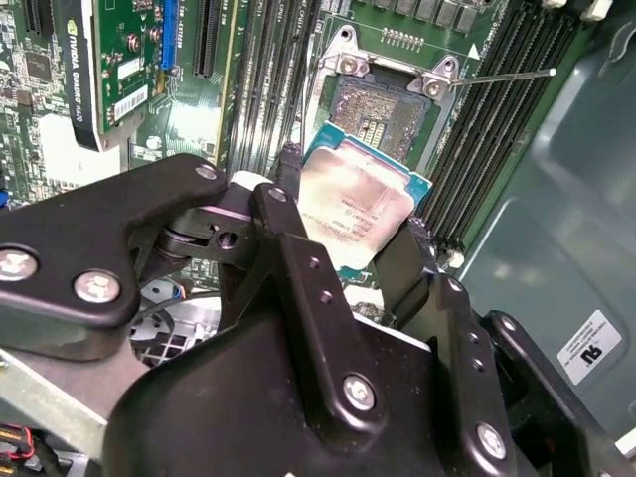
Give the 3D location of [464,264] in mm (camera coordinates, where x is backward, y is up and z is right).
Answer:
(-270, -19, 102)

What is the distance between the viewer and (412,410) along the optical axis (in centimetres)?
7.4

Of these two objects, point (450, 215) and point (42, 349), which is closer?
point (42, 349)

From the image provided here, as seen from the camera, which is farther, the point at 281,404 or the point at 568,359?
the point at 568,359

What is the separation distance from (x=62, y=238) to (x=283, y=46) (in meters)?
0.17

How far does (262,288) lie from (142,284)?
0.03 m

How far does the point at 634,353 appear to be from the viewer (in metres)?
0.14

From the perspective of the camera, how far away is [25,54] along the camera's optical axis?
0.20m

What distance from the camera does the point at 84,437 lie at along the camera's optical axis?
0.187 ft

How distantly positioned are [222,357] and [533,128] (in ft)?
0.73

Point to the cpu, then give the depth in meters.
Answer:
(364, 194), 0.139 meters

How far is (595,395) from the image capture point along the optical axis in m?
0.15

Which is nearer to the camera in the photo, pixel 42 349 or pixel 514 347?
pixel 42 349

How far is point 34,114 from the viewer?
222 millimetres

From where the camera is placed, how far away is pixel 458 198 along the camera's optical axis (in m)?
0.24

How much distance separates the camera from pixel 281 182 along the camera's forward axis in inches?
4.89

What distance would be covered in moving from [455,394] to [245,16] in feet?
0.62

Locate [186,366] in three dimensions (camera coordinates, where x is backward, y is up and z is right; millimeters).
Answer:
(-60, -20, -20)
